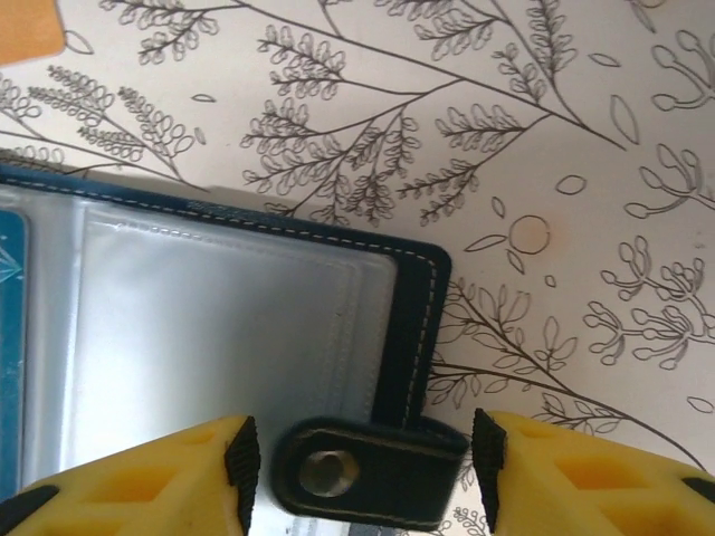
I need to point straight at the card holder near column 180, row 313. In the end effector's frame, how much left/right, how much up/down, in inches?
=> left: 1.6 inches, then up: 0.9 inches
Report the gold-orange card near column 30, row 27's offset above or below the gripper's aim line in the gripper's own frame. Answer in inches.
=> up: 3.1 inches
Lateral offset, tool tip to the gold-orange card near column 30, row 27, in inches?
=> left: 2.8 inches
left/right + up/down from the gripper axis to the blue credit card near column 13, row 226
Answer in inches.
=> left: 2.9 inches, then up: 1.6 inches
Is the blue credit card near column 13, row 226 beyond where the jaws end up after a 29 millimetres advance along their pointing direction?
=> no
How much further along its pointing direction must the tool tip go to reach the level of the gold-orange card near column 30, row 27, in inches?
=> 1.4 inches
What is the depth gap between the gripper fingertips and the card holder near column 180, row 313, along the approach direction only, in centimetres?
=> 1.4 centimetres
